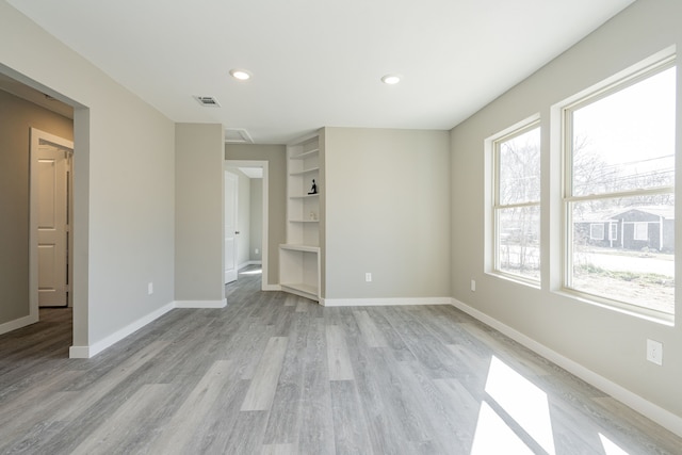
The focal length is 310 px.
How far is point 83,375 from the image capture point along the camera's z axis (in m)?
2.23

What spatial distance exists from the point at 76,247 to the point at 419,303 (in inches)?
149

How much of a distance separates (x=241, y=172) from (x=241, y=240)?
1.69 metres

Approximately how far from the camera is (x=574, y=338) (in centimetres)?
226

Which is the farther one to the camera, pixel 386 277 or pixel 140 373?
pixel 386 277

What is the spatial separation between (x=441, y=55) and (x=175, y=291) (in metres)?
4.02

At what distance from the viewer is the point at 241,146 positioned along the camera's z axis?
5.12 m

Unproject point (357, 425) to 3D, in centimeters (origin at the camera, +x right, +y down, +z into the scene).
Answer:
(9, 106, 166)

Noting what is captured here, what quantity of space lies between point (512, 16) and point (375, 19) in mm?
864

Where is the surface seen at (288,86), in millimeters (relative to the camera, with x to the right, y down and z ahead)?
(-504, -1345, 2979)

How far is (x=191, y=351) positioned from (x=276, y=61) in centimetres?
253

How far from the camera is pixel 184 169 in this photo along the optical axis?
4074mm

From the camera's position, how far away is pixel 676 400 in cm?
162

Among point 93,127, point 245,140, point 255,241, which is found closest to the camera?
point 93,127

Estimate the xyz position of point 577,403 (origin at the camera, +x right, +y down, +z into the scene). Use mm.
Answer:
(1419, 1057, 1873)

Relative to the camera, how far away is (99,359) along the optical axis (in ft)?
8.20

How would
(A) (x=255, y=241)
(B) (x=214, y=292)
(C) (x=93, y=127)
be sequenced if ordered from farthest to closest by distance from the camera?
(A) (x=255, y=241) → (B) (x=214, y=292) → (C) (x=93, y=127)

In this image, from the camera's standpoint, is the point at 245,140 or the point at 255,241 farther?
the point at 255,241

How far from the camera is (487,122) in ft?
11.3

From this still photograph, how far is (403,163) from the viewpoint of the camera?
4.30 metres

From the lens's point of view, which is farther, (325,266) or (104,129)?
(325,266)

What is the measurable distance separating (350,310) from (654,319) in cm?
281

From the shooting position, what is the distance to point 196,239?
4.08m
